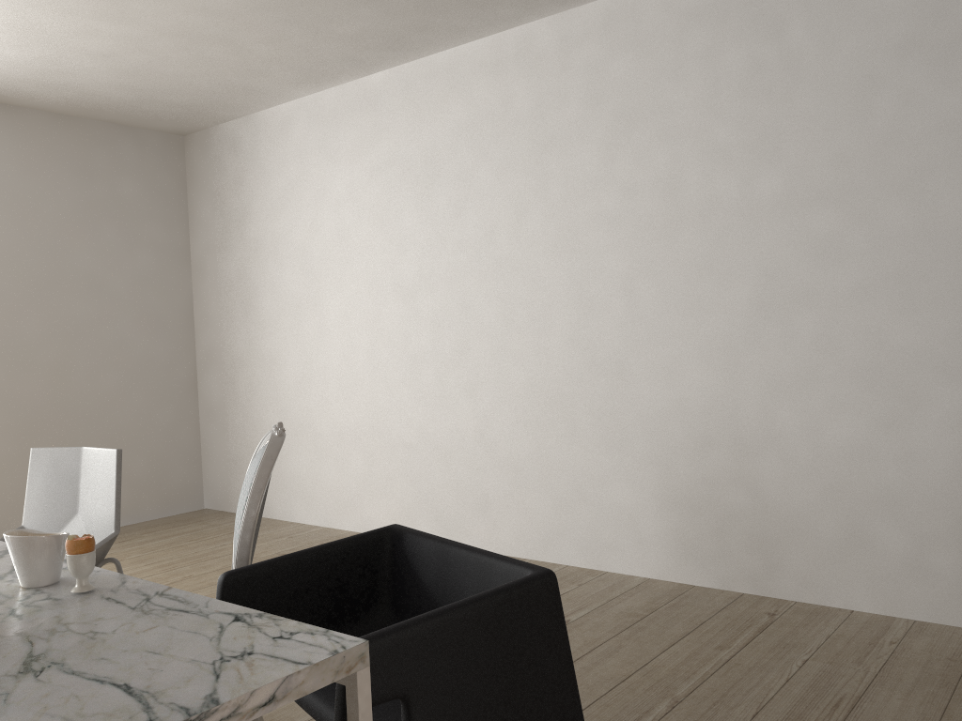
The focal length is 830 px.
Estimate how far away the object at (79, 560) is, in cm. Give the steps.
Opposite edges: (79, 535), (81, 593)
Physical size ≈ 10.4 cm
Apparent size = √((81 - 79)² + (593 - 535)²) = 58 px
Depth = focal length × physical size / apparent size = 830 × 10.4 / 58 = 148.8 cm
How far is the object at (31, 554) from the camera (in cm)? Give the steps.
Opposite edges: (3, 536), (67, 536)
Physical size ≈ 12.4 cm
Apparent size = 67 - 3 = 64 px
Depth = focal length × physical size / apparent size = 830 × 12.4 / 64 = 160.8 cm
